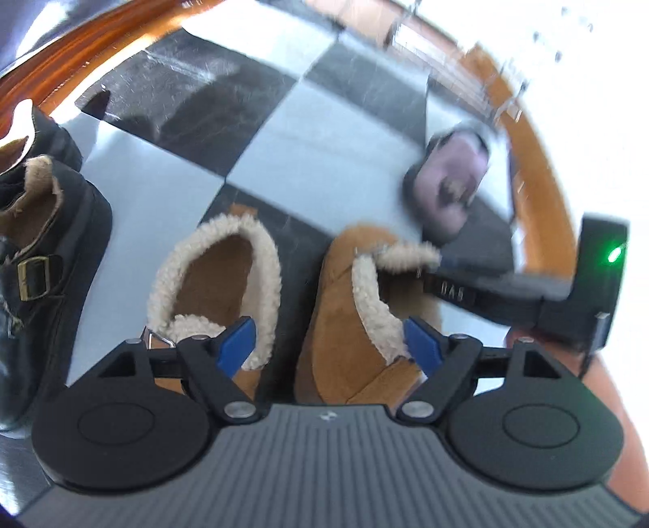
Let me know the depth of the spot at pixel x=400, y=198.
0.467 m

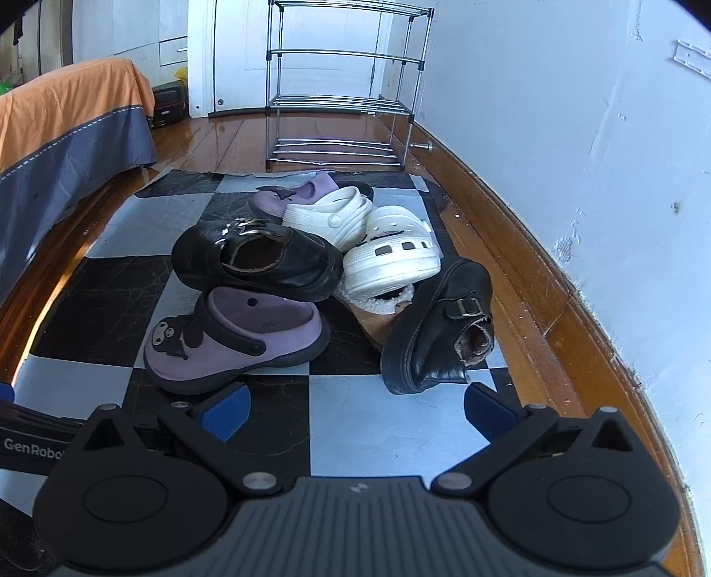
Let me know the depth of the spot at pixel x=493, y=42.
0.544 m

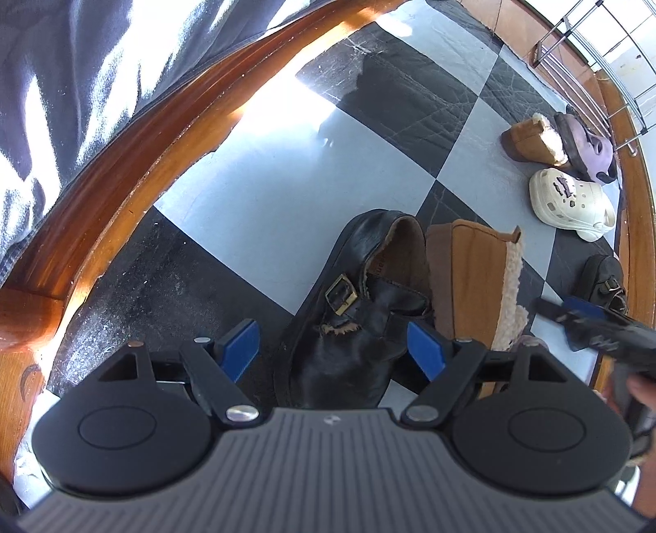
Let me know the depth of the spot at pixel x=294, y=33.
0.427 m

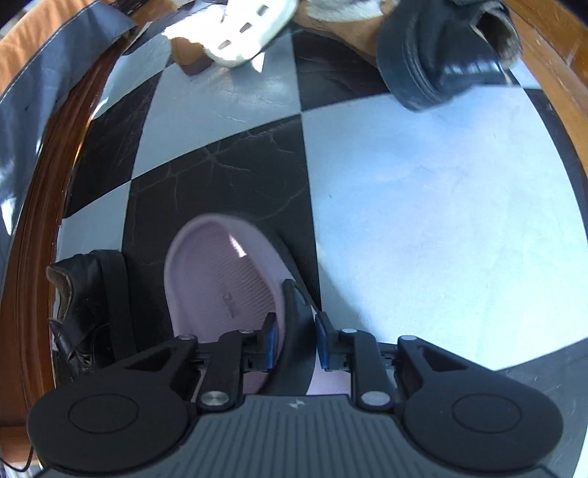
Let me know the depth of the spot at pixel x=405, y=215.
0.211 m

